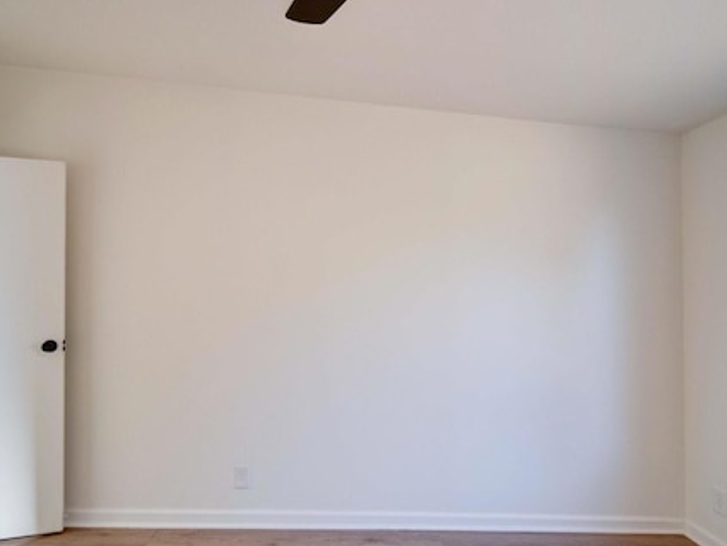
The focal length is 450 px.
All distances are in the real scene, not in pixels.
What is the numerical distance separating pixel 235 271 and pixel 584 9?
1.91m

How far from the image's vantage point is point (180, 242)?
2.40 meters

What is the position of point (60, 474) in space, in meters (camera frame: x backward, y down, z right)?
(-2.18, 1.07, -1.60)

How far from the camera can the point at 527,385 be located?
2.59 metres

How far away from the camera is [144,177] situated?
2399 millimetres

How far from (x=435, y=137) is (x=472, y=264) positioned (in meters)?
0.75

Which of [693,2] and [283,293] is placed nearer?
[693,2]

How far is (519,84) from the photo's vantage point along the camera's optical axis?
2.26m

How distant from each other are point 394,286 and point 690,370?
5.66ft

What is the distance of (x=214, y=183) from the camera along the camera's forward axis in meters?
2.44

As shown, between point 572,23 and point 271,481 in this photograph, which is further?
point 271,481

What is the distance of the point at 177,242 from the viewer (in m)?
2.40

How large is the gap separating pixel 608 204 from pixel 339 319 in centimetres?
167

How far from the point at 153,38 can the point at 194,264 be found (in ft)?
3.58

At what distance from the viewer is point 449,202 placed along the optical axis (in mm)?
2598

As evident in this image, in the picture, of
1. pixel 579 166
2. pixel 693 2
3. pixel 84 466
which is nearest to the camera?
pixel 693 2

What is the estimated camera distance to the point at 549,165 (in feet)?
8.76

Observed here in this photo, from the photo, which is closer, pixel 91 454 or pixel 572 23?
pixel 572 23

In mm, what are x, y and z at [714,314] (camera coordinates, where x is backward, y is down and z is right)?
(-2502, 226, 1838)

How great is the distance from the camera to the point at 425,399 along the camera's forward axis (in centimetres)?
252

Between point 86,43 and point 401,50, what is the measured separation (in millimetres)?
1471

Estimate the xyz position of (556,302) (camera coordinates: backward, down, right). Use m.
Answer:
(-2.63, 0.17, 1.09)

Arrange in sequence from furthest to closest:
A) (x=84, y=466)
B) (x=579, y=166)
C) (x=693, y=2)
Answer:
(x=579, y=166) > (x=84, y=466) > (x=693, y=2)
